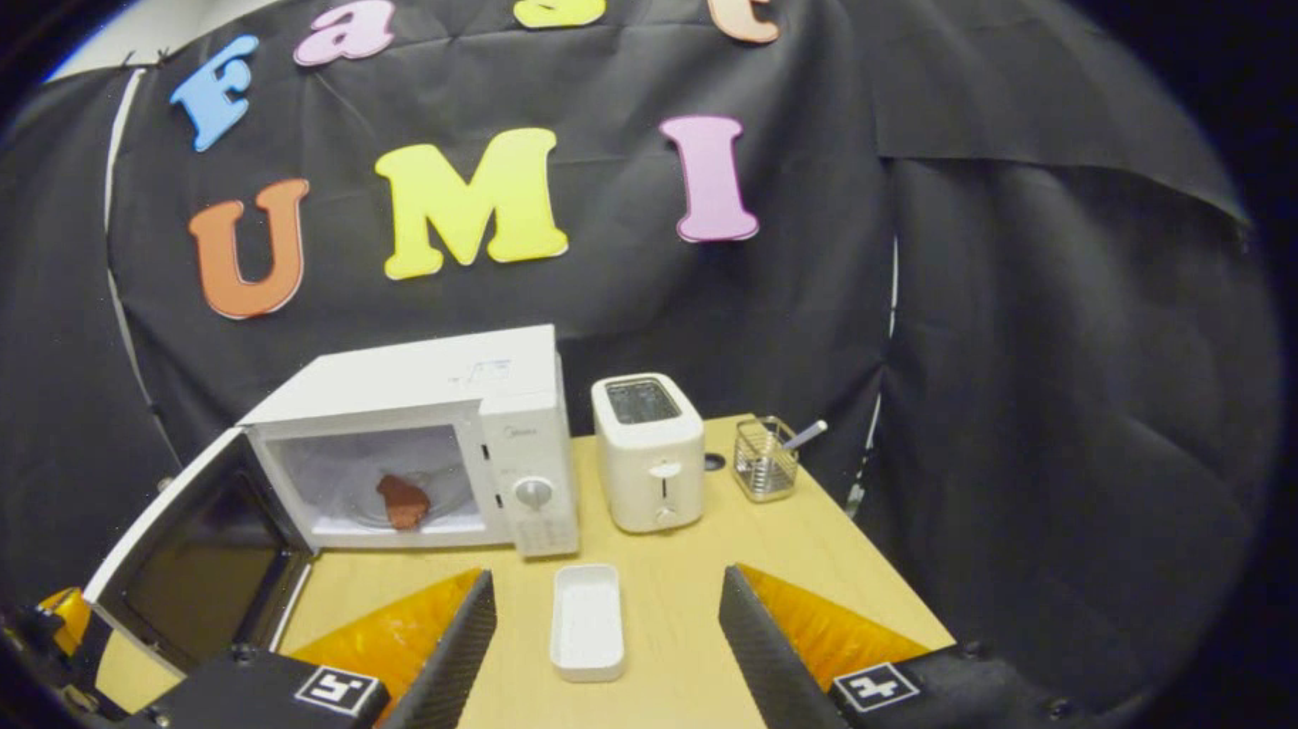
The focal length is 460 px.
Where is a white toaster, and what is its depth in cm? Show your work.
Position in the image: (650, 427)
Endpoints: (599, 457), (702, 446)
Apparent size = sqrt((702 - 599)^2 + (457 - 446)^2) = 104 px
Real size: about 12.8 cm
Depth = focal length * real size / apparent size = 460 * 12.8 / 104 = 56.6 cm
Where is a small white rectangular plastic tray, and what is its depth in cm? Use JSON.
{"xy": [587, 586], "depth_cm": 47.8}
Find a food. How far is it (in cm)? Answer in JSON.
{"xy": [404, 498], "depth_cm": 61.1}
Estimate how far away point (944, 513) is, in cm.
72.2
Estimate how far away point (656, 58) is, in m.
0.668
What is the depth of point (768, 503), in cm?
61.6
